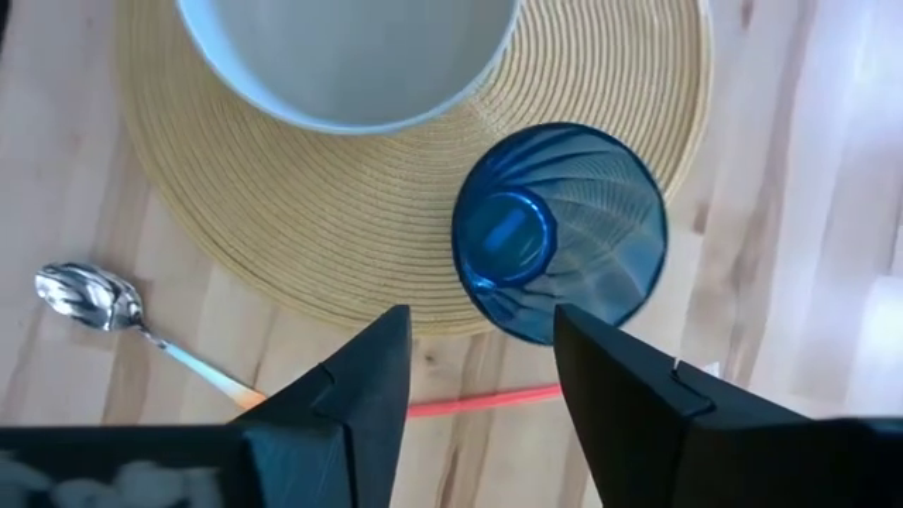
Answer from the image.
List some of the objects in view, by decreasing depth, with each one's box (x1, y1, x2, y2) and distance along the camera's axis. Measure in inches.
- round woven placemat: [117, 0, 711, 334], 11.3 in
- blue glass cup: [452, 123, 667, 344], 11.1 in
- white bowl: [178, 0, 519, 134], 11.0 in
- spoon with colored handle: [35, 262, 267, 409], 10.3 in

